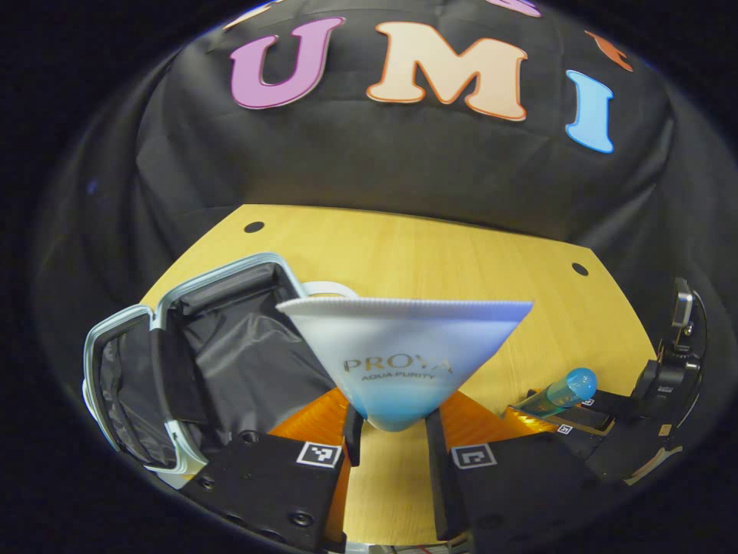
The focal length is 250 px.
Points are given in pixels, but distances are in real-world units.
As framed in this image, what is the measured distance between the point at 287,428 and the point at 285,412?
0.666 feet

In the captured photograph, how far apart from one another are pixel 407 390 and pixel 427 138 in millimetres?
532

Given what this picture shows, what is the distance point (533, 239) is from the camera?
57.4 centimetres

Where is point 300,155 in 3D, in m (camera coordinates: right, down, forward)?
(-0.173, -0.332, 0.514)

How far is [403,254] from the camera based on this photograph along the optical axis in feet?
1.633

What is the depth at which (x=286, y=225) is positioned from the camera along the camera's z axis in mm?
589

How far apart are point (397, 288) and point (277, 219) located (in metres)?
0.403

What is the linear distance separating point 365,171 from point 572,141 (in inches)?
20.16

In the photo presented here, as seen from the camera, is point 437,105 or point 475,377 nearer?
point 475,377

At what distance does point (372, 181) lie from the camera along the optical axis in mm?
550

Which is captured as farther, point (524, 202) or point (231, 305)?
point (524, 202)

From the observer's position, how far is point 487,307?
0.054 m

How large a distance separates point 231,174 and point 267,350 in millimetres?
590

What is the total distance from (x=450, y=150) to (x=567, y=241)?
46.6cm

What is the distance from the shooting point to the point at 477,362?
66 mm

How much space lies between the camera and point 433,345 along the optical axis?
0.201 ft

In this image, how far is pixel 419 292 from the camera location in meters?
0.412

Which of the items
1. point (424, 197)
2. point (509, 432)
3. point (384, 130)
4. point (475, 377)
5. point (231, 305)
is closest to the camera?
point (509, 432)

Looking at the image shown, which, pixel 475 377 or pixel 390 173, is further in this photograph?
pixel 390 173

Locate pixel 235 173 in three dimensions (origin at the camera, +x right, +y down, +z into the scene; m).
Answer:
(-0.394, -0.334, 0.578)

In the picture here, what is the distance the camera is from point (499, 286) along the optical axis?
426 mm

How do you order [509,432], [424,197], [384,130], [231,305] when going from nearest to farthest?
[509,432], [231,305], [384,130], [424,197]

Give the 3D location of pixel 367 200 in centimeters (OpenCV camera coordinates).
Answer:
(-0.6, -21.9, 59.4)
